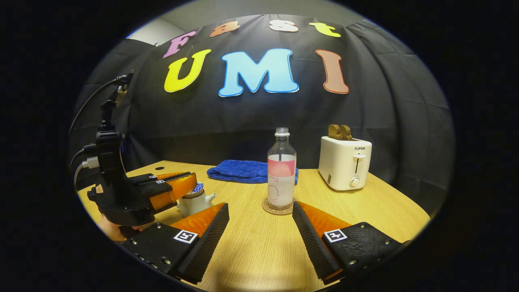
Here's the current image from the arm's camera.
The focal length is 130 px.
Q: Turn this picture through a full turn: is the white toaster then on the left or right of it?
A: Right
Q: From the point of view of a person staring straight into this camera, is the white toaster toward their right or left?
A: Left
